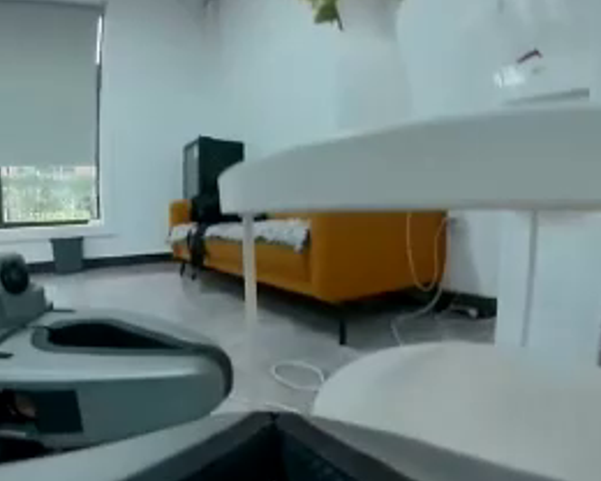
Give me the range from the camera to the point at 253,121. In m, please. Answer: 2.726 m.
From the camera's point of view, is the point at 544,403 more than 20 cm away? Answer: Yes.
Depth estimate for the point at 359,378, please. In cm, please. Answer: 46.3 cm.
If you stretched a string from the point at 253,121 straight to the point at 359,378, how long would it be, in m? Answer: 2.585 m.
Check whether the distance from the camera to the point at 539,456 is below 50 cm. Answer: Yes.
